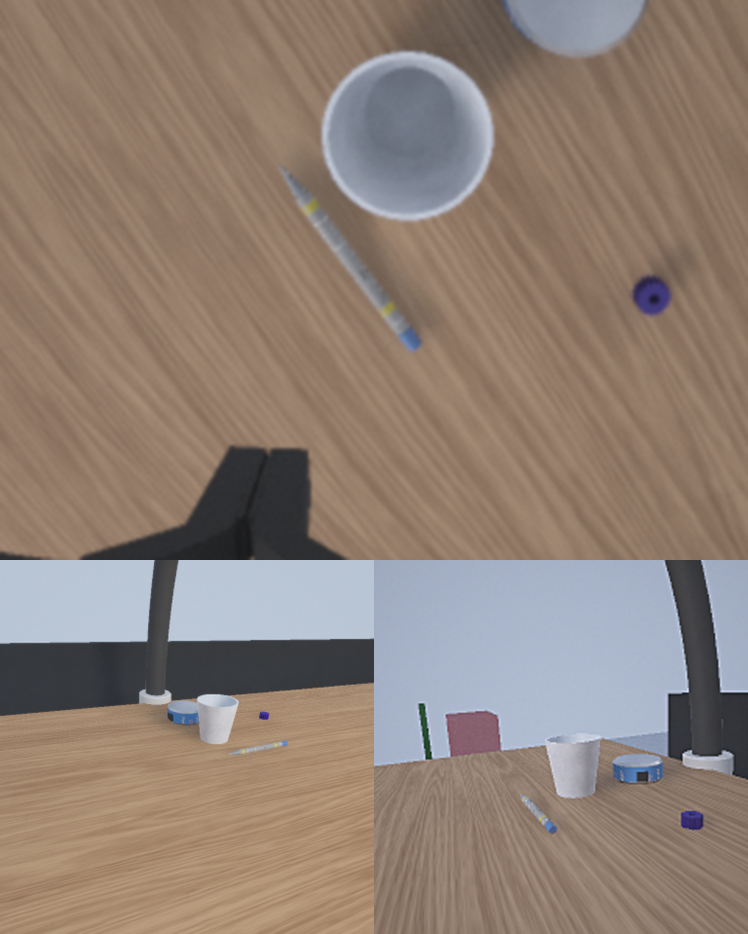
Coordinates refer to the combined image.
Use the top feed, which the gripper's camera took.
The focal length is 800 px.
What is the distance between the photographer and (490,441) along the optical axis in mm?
555

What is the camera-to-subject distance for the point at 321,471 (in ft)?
1.879

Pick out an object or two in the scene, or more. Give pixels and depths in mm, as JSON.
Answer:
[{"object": "pen", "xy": [354, 264], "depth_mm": 502}, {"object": "gear", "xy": [651, 297], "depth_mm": 508}, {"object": "cup", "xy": [408, 135], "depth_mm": 476}]

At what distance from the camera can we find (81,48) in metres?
0.471

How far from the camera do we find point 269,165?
1.615 feet

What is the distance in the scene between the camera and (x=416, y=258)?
50.9 centimetres

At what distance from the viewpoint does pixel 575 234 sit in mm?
496

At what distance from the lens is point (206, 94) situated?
478 millimetres
